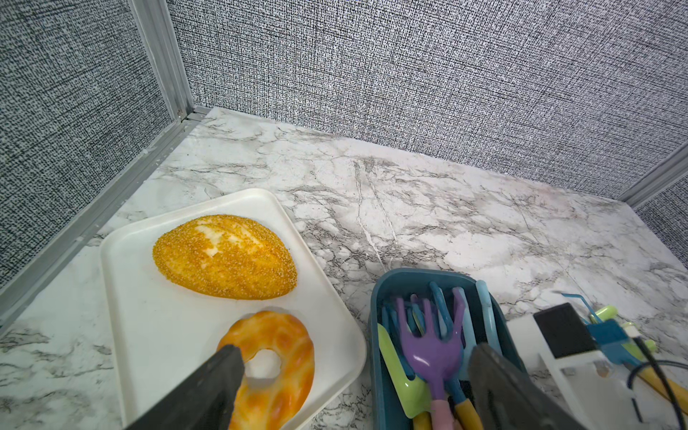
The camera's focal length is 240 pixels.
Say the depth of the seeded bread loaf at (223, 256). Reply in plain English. Looks like 26.7 cm.
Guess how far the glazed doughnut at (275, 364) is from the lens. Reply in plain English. 26.0 cm, roughly.
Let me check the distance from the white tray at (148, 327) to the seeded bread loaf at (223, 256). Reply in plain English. Somewhere around 10.4 cm.
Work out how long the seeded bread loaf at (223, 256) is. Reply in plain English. It measures roughly 16.4 cm.
